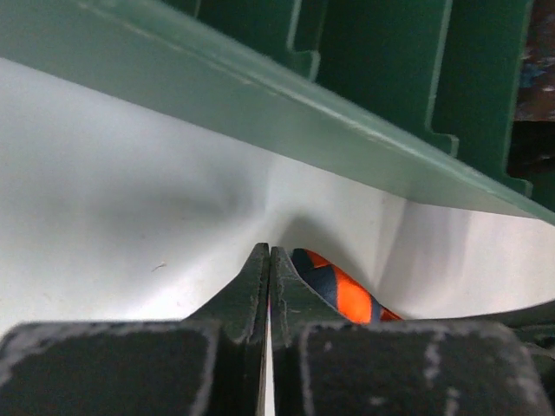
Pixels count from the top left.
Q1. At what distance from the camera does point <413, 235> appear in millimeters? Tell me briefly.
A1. About 238 millimeters from the camera.

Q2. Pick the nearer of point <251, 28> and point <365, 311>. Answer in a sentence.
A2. Point <251, 28> is nearer.

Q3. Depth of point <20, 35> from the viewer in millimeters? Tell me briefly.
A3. 79 millimeters, roughly.

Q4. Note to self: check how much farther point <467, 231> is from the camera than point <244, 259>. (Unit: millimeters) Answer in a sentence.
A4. Point <467, 231> sits 115 millimeters further back.

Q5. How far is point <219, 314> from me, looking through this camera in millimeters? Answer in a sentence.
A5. Its depth is about 80 millimeters.

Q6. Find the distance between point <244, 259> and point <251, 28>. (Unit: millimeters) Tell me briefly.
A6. Best guess: 97 millimeters.

